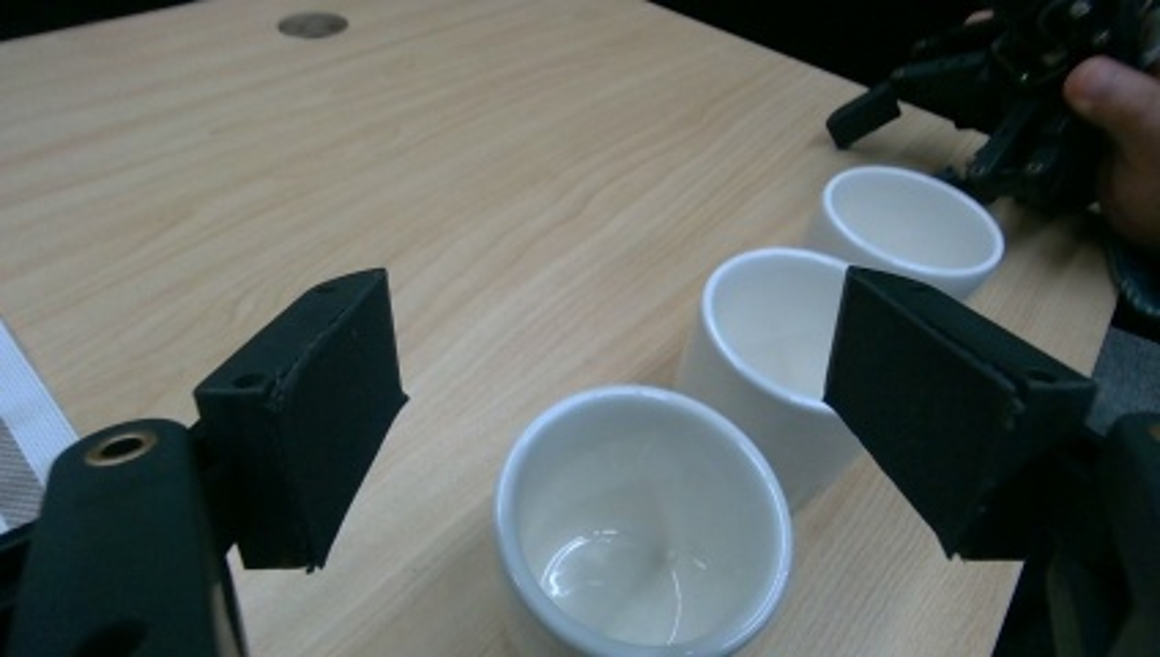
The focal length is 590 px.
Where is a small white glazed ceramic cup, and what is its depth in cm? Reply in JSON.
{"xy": [647, 537], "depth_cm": 18.4}
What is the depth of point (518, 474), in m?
0.129
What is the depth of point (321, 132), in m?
0.342
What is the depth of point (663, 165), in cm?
34.8
